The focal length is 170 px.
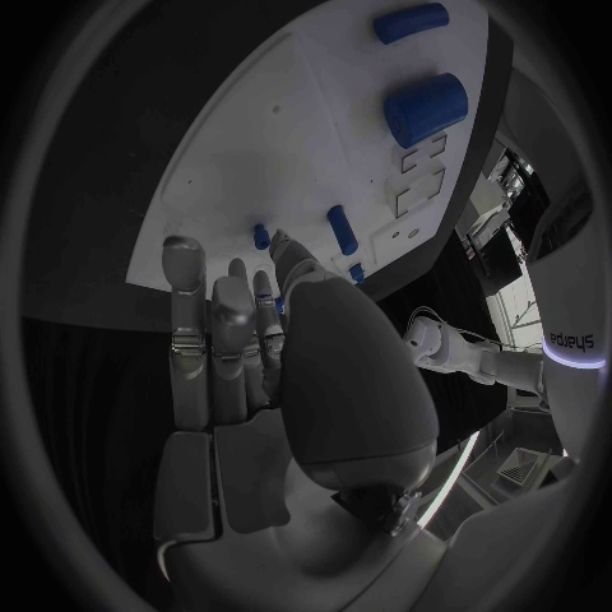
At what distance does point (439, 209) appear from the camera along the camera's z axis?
0.23 m

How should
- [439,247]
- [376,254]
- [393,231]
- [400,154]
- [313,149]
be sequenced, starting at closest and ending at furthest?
1. [313,149]
2. [400,154]
3. [393,231]
4. [376,254]
5. [439,247]

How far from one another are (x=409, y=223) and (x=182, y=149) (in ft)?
0.92

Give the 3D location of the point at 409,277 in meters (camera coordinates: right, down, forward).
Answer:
(0.403, -0.083, 0.564)

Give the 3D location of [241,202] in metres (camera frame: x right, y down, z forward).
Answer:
(-0.042, -0.058, 0.109)

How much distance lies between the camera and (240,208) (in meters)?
0.11

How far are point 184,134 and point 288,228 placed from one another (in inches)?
4.13

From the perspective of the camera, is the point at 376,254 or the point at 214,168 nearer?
the point at 214,168

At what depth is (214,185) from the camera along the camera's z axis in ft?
0.29

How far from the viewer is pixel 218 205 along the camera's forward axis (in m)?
0.10

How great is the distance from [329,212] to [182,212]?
12.1cm

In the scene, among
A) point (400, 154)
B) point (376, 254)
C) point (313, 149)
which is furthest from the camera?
point (376, 254)

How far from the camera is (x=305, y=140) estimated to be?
0.291 feet

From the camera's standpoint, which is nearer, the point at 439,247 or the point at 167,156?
the point at 167,156

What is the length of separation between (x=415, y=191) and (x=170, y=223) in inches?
9.15

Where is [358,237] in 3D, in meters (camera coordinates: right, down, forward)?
(0.079, -0.074, 0.222)

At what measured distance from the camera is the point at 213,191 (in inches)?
3.65

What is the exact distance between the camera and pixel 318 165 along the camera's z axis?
106 mm

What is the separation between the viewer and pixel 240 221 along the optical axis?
0.405 feet

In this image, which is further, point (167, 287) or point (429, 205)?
point (429, 205)

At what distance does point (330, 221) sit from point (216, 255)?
11.2 cm

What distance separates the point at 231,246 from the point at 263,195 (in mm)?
57

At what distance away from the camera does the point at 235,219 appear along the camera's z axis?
12.0 centimetres
